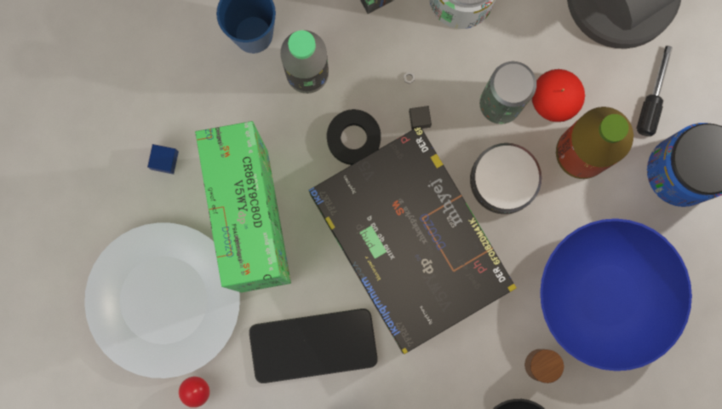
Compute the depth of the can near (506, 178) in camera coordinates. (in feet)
roughly 5.0 feet
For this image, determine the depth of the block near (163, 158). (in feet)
roughly 5.1 feet
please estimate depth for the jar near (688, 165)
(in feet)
roughly 4.8 feet
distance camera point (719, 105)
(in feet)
roughly 5.2 feet
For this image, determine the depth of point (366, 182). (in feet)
roughly 4.9 feet
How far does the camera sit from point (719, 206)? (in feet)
roughly 5.2 feet
